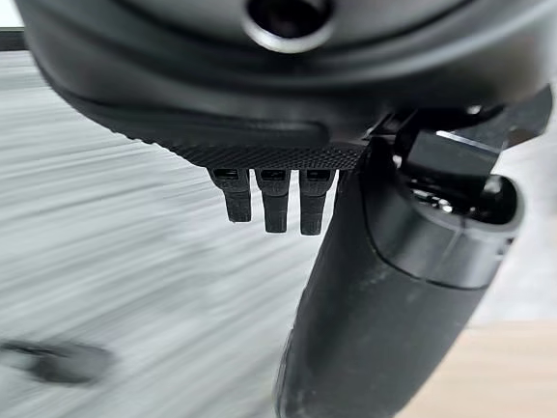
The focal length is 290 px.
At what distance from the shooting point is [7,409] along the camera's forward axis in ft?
1.26

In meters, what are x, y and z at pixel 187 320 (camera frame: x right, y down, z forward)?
(-0.158, 0.194, 0.518)

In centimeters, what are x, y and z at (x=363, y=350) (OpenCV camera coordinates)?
(2.1, 3.5, 6.9)

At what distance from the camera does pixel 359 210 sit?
61 mm

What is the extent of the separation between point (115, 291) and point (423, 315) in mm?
526

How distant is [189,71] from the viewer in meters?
0.05

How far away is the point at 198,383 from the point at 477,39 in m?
0.58

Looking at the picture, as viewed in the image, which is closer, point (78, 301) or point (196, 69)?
point (196, 69)

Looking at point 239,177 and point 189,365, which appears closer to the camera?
point 239,177

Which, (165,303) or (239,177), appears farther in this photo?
(165,303)

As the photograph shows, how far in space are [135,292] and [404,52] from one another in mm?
541

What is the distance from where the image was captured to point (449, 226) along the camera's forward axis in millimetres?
51

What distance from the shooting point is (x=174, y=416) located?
1.549 ft

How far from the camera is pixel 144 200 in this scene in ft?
1.75

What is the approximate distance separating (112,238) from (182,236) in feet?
0.36

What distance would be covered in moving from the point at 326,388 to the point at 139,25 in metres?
0.09

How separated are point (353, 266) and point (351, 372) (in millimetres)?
31

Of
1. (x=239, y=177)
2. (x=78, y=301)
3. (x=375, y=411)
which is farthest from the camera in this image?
(x=78, y=301)

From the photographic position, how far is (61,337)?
0.43 m

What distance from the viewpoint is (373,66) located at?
0.05 meters

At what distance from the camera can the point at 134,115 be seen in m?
0.06

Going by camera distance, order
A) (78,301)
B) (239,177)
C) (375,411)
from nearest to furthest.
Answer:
(375,411) < (239,177) < (78,301)

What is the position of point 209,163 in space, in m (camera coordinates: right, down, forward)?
(-0.022, -0.014, 0.095)
